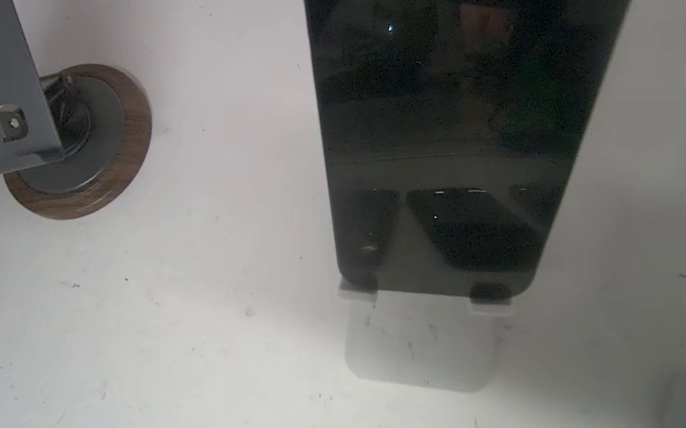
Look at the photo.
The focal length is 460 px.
1. Length of the straight line joining pixel (411, 152) and pixel (518, 424)? Answer in mm. Tell me briefly.
~132 millimetres
2. Are the camera and pixel (379, 367) more than 100 millimetres apart? Return a boolean.
True
3. How far into the scene is pixel (411, 152), counting from the camera? Answer in mm. Tell me briefly.
Somewhere near 136 millimetres.
4. Find the distance between pixel (9, 326) and the camera. Answer in mm. Tell me briefly.
Roughly 245 millimetres.
5. Find out if pixel (98, 308) is farther than 110 millimetres from the camera
Return a boolean.
True
6. Of pixel (350, 30) and pixel (518, 424), which has the smaller depth? Answer in a sentence.
Pixel (350, 30) is the nearer one.
7. Pixel (291, 123) is how far from the camera? Answer in mm. Tell me briefly.
263 millimetres or so.
